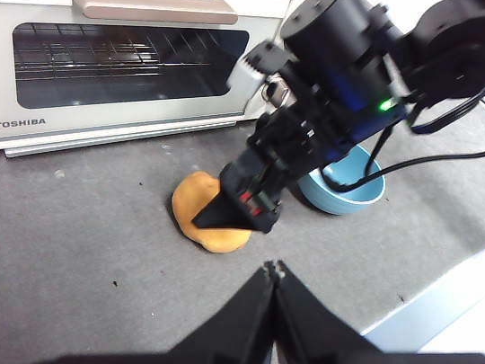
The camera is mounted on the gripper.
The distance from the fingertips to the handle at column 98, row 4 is 275 mm.
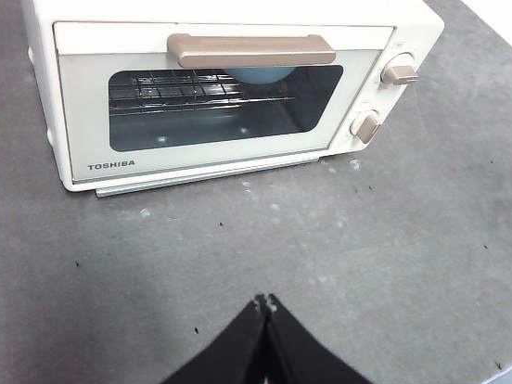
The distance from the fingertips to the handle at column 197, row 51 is 234 mm.
